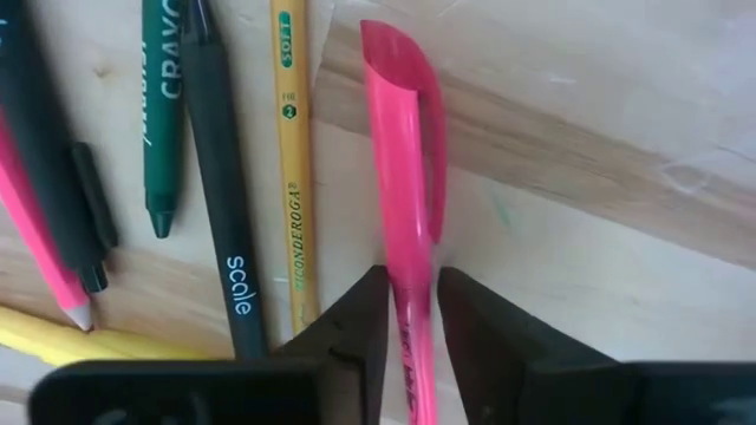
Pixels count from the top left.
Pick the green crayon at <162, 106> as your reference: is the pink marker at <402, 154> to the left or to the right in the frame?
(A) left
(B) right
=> (B) right
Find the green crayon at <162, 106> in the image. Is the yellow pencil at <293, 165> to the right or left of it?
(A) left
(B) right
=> (B) right
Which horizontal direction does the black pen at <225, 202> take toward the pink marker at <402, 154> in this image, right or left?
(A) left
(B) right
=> (B) right
